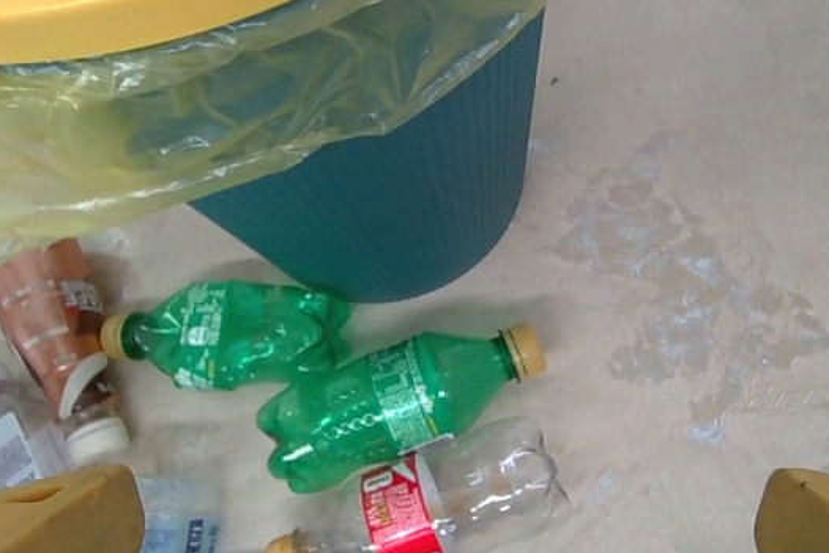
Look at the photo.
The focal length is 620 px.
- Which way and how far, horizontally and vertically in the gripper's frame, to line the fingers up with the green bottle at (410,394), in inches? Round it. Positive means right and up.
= -1, -5
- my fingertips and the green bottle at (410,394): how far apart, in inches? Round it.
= 9
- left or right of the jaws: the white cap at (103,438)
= left
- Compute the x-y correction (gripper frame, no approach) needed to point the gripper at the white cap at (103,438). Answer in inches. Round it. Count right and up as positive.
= -8, -7
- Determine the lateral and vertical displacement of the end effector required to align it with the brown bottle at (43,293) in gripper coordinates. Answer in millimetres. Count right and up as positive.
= -253, -111
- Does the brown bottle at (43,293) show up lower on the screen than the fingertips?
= no
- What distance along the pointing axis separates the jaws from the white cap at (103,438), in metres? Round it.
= 0.22
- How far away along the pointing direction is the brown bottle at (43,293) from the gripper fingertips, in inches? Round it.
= 10
